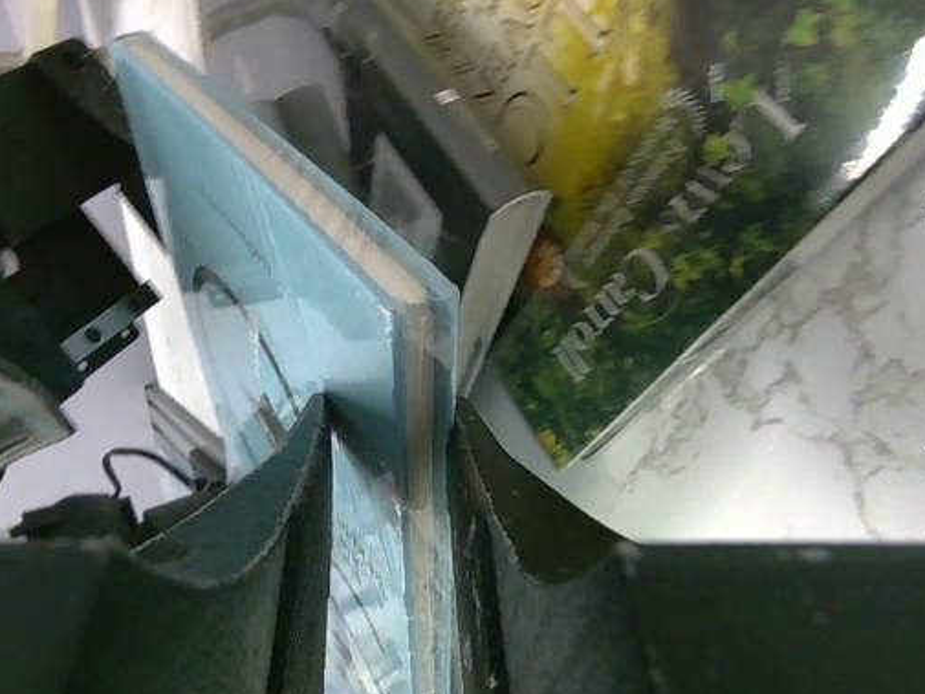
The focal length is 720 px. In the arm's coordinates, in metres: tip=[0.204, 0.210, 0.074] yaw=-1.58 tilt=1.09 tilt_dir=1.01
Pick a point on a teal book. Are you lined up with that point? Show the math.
Teal book: at (310, 299)
Spot straight below the gripper: (578, 351)
Offset right in the image ~ -0.007 m
Offset up in the image ~ 0.025 m
Image right, in the arm's axes = (cos(yaw), sin(yaw)) = (cos(-1.58), sin(-1.58)) = (-0.009, -1.000)
Image up, in the arm's axes = (-sin(yaw), cos(yaw)) = (1.000, -0.009)
Move = offset right * image right + offset up * image up = -0.007 * (-0.009, -1.000) + 0.025 * (1.000, -0.009) = (0.025, 0.007) m
New position = tip + move = (0.204, 0.210) + (0.025, 0.007) = (0.229, 0.217) m
Distance to move = sqrt(0.025**2 + 0.007**2) = 0.026 m
Lined up (within 0.02 m)? 0.026 >= 0.02, so no
